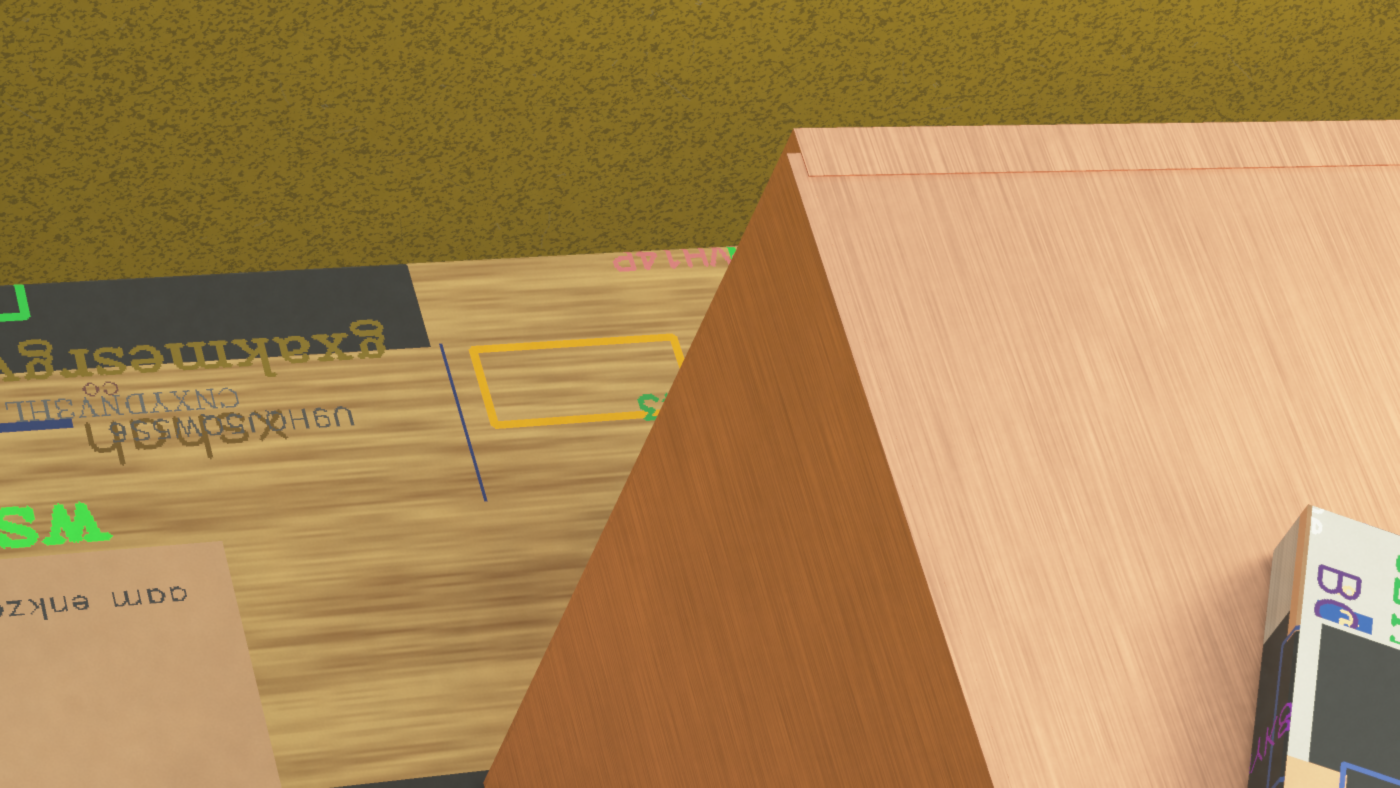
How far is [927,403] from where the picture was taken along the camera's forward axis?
0.790 metres

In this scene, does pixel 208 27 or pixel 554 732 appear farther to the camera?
pixel 208 27

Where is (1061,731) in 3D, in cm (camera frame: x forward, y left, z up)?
(74.8, -7.6, -7.1)

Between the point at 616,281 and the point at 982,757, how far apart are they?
48.0 cm

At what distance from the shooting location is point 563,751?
38.86 inches

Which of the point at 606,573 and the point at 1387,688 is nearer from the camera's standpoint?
the point at 1387,688

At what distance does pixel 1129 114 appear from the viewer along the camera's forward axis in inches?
68.12

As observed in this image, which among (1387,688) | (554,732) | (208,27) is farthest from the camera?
(208,27)

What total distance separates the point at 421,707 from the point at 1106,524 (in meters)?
0.347

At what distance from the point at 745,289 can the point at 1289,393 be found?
5.18 inches

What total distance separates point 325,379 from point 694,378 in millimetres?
282

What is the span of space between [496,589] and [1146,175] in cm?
33.0

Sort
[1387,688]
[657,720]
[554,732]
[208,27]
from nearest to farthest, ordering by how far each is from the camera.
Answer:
[1387,688] < [657,720] < [554,732] < [208,27]

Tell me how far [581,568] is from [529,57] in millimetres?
484

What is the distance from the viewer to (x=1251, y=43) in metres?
1.708

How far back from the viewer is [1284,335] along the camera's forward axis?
0.834 metres

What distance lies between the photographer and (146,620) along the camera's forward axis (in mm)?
1067

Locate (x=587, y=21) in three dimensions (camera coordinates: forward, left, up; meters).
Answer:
(1.550, 0.049, 0.163)

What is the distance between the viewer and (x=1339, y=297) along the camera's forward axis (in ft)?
2.777

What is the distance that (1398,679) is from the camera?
0.755 meters

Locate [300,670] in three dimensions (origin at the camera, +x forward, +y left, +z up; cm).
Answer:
(107.2, 12.1, -8.4)

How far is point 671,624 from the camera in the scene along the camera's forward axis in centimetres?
90.5

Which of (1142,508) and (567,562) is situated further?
(567,562)
